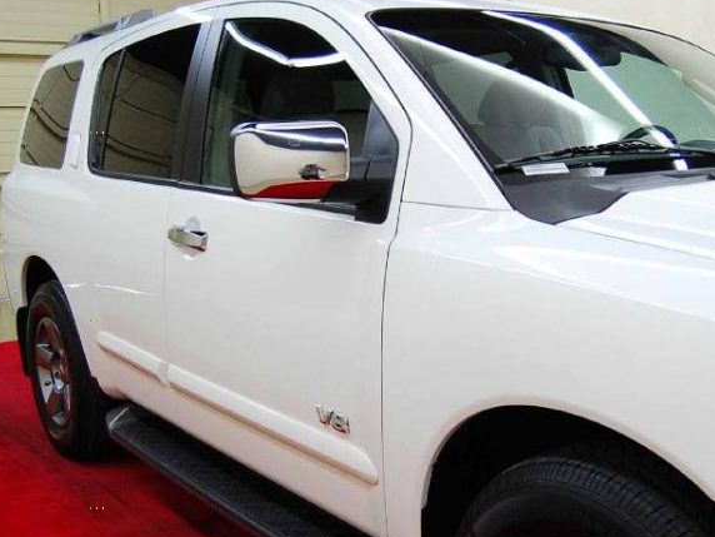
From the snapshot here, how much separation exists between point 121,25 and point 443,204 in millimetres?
1931

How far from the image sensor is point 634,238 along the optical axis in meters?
1.34

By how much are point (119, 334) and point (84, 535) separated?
0.64 metres

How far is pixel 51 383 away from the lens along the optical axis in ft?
11.3

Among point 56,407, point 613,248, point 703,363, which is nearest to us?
point 703,363

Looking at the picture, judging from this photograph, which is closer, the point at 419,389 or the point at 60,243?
the point at 419,389

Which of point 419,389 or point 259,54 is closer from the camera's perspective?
point 419,389

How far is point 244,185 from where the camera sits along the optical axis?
5.55ft

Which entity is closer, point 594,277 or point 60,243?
point 594,277

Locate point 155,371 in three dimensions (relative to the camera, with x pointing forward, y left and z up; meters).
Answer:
(2.51, 0.57, -0.30)

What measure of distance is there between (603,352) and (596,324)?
43 millimetres

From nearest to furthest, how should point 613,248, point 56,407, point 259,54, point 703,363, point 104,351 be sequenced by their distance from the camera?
point 703,363 < point 613,248 < point 259,54 < point 104,351 < point 56,407

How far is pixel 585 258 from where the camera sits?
1324 millimetres

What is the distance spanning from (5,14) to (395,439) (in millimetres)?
8029

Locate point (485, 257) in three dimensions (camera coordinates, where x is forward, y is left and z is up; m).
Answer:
(1.46, -0.22, 0.02)

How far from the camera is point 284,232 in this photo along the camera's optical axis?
191 cm

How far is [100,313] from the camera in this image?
2836 millimetres

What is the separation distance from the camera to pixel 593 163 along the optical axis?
5.57 ft

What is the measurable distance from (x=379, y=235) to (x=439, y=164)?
0.59ft

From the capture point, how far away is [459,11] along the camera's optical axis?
82.9 inches

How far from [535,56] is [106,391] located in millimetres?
1825

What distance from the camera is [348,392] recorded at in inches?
68.5

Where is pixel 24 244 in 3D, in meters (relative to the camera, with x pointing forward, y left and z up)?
(3.42, 1.26, 0.08)
